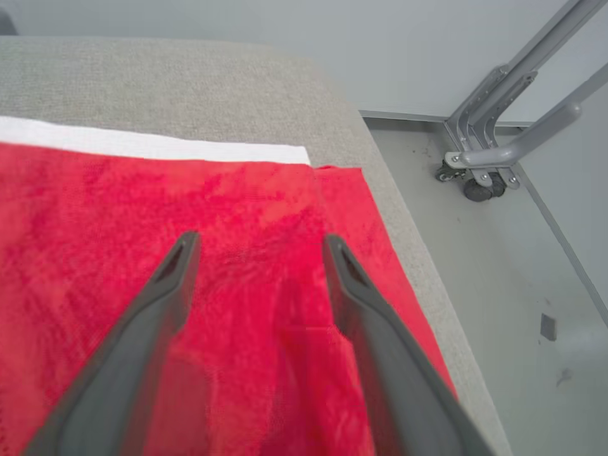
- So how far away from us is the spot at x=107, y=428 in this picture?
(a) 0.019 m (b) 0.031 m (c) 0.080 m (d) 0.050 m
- (d) 0.050 m
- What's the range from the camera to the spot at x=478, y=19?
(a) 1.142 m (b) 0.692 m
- (b) 0.692 m
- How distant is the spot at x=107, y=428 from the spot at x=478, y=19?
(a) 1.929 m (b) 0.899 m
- (b) 0.899 m
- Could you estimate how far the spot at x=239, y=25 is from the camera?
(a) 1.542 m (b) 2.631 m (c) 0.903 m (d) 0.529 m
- (d) 0.529 m
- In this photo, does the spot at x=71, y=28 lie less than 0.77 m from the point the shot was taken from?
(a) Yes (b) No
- (a) Yes
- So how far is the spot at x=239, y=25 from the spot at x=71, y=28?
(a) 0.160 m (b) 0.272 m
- (b) 0.272 m
